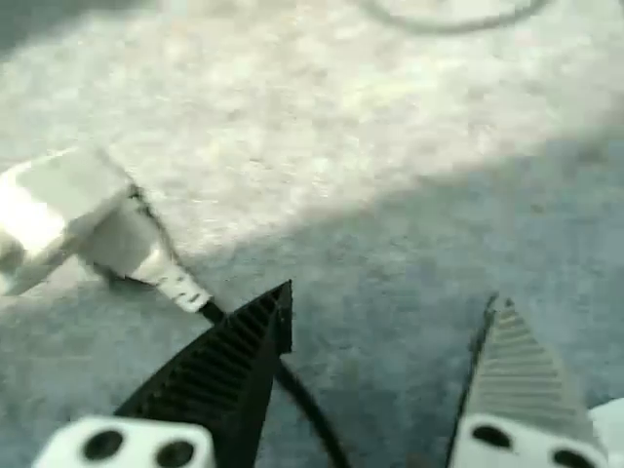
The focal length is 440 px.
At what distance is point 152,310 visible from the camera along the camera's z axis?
15.3 cm

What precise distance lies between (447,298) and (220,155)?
9.1 cm

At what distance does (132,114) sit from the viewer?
0.14 meters

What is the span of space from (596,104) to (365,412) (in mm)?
129

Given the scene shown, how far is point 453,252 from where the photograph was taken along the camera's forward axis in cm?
15.0

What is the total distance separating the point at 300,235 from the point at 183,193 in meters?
0.04

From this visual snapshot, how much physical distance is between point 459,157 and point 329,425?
104 millimetres

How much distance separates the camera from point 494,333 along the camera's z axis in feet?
0.33

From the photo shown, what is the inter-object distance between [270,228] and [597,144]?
0.11m

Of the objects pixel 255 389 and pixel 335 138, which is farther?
pixel 335 138

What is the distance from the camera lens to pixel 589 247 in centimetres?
14.9

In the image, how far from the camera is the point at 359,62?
0.463 feet

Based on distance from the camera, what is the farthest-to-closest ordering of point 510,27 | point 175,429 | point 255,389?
point 510,27, point 255,389, point 175,429

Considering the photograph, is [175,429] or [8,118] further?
[8,118]

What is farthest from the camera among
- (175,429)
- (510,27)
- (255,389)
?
(510,27)

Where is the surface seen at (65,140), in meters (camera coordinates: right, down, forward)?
(-0.080, -0.031, 0.145)

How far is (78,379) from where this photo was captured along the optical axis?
0.513 ft

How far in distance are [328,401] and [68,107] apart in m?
0.13

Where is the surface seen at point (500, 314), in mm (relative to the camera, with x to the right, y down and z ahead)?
(46, 19, 107)

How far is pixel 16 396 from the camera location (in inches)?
6.19

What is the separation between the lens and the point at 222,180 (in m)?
0.15

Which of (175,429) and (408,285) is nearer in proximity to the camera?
(175,429)

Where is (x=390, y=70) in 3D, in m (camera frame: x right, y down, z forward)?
(0.025, -0.053, 0.141)
